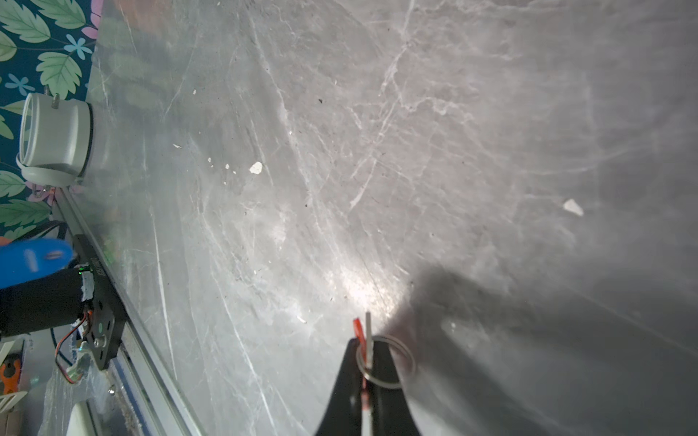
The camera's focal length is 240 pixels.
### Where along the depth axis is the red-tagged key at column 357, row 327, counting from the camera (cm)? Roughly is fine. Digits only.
11

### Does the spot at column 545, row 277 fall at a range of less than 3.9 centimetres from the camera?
No

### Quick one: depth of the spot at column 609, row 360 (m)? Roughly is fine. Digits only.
0.08

